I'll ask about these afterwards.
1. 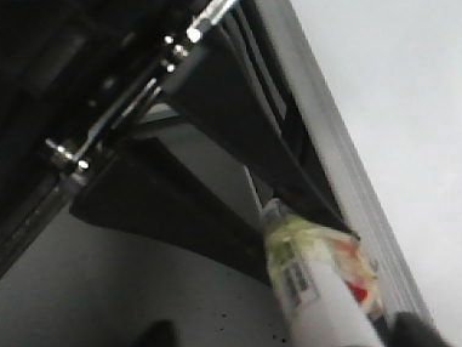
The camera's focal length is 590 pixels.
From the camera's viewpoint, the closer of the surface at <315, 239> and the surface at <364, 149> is the surface at <315, 239>.
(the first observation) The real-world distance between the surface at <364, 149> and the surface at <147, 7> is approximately 170 millimetres.
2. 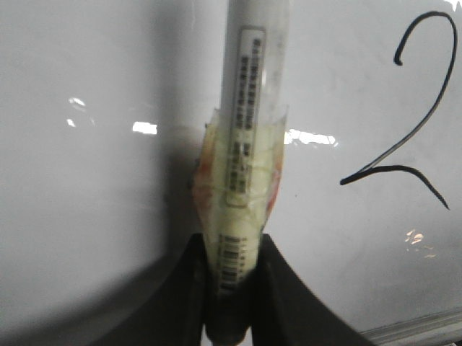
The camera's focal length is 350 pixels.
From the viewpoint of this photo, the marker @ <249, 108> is 86 millimetres away.
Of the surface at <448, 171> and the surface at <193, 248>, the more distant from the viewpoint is the surface at <448, 171>.
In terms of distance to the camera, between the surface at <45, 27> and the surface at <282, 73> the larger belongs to the surface at <282, 73>.
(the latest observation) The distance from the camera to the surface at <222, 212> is 93 millimetres.
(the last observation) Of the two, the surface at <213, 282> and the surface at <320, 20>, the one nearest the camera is the surface at <213, 282>.
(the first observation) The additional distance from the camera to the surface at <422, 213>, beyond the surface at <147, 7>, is 116 millimetres.
